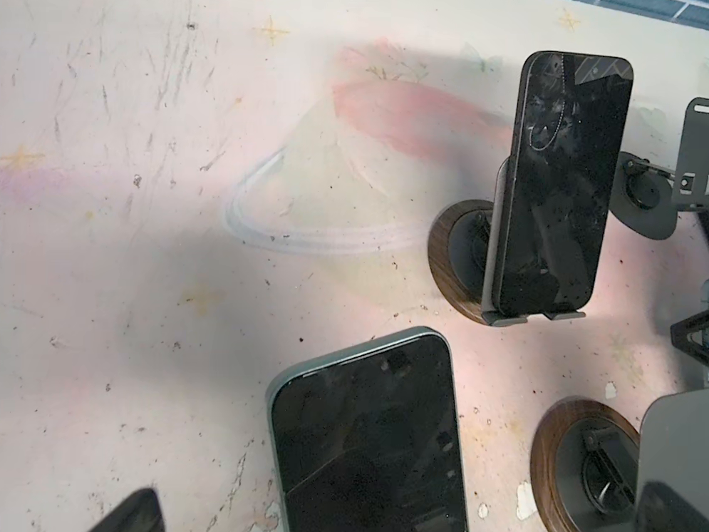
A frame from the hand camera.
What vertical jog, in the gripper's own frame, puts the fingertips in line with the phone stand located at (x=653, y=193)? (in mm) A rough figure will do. Down: 84 millimetres
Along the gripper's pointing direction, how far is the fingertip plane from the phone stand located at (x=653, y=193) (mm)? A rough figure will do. 346 millimetres
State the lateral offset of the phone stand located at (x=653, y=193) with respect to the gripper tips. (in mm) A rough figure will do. Right: 245 millimetres
